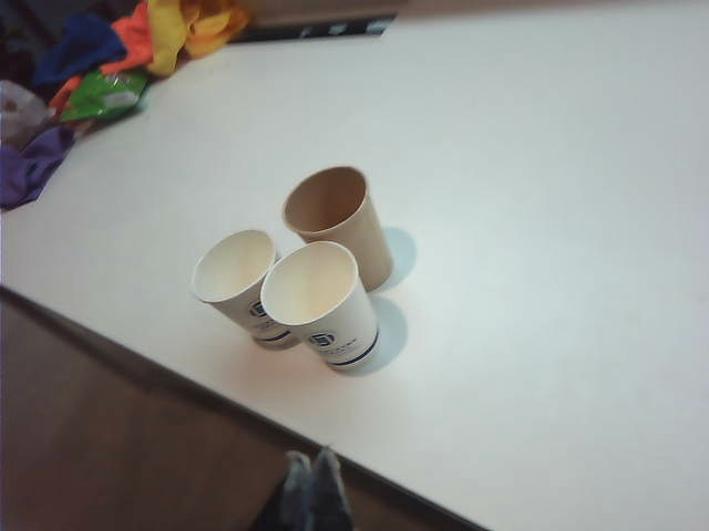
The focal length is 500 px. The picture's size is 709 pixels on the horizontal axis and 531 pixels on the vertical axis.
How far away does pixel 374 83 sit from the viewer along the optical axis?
673 mm

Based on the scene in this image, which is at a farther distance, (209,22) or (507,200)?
(209,22)

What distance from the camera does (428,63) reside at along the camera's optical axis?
2.159 feet

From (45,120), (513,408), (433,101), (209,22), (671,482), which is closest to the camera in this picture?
(671,482)

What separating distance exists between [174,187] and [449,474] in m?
0.524

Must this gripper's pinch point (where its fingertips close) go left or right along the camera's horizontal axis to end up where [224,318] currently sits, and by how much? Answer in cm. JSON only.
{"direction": "left", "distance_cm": 12.3}

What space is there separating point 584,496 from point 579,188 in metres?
0.255

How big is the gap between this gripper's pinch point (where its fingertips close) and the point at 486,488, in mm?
253

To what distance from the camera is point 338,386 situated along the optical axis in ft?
1.292

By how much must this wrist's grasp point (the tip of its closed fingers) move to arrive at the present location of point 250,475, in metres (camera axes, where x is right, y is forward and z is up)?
(-0.237, 1.037, -0.437)

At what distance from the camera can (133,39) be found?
3.062 feet

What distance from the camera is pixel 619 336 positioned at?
0.343m

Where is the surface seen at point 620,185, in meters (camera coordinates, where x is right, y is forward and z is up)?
(0.218, 0.425, 0.066)

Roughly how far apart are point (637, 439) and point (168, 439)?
4.014 ft

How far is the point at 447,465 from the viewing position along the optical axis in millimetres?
328

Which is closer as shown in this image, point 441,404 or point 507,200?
point 441,404

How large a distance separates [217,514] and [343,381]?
2.934 feet

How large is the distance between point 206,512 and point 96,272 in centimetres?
73.8

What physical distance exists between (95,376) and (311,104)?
4.037ft

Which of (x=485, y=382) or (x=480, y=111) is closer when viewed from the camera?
(x=485, y=382)

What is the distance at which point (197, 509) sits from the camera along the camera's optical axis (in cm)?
112.9

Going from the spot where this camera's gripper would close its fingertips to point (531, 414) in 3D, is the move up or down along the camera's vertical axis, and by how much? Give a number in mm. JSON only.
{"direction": "down", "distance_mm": 61}

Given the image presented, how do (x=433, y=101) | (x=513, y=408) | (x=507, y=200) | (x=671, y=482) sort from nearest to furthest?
(x=671, y=482), (x=513, y=408), (x=507, y=200), (x=433, y=101)

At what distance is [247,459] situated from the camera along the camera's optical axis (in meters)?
1.161

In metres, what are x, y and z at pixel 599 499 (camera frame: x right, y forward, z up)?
(0.135, 0.287, -0.134)

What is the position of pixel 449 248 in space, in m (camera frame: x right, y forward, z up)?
(0.078, 0.445, 0.014)

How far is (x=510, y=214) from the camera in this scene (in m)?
0.445
